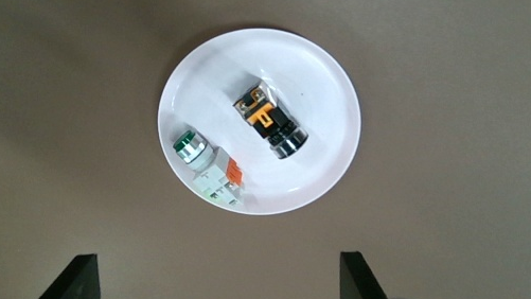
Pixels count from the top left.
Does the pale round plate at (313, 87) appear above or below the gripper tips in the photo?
above
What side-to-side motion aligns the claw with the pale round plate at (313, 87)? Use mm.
right 74
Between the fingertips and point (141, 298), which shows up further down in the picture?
point (141, 298)
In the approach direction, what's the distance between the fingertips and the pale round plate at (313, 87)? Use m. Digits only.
0.217
